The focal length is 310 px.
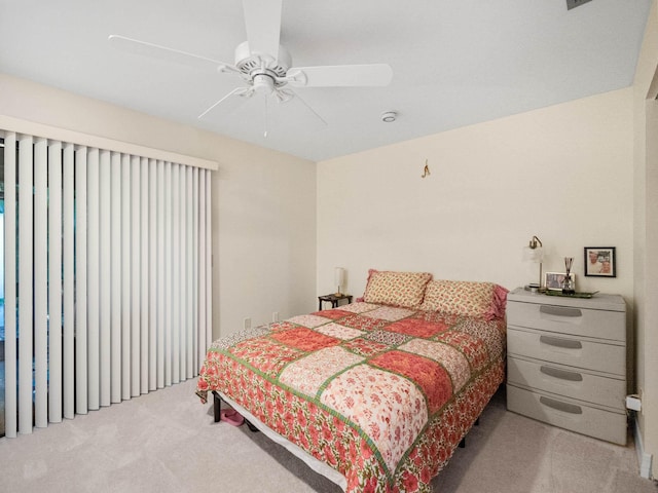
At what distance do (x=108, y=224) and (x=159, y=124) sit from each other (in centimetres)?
101

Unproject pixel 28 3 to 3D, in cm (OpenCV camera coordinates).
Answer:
(-146, -118, 150)

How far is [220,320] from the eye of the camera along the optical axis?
3.30 m

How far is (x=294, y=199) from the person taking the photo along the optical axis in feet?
13.4

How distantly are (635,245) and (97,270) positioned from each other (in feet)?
12.9

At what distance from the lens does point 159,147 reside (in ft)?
9.22

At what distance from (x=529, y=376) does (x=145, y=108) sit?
12.2 ft

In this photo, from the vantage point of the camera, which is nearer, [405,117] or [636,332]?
[636,332]

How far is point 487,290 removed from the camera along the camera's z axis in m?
2.79

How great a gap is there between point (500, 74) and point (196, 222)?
2794 millimetres

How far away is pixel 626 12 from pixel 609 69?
2.06 ft

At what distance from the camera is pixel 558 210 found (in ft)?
8.46

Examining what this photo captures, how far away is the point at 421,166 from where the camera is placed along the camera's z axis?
3402 millimetres

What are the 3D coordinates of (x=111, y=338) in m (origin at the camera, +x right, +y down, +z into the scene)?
(-1.77, 0.75, 2.52)

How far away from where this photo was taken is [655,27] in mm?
1447

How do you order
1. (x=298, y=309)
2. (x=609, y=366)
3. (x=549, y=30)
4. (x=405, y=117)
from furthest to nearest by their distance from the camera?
1. (x=298, y=309)
2. (x=405, y=117)
3. (x=609, y=366)
4. (x=549, y=30)

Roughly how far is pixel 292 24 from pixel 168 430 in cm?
265

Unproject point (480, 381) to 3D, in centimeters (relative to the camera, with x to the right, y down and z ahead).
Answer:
(100, 89, 204)

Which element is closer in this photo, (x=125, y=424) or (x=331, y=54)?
(x=331, y=54)

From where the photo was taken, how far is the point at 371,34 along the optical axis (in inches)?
66.9

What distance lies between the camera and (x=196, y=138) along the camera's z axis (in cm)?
307

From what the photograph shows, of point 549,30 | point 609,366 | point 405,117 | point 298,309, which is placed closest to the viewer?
point 549,30

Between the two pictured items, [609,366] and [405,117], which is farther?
[405,117]
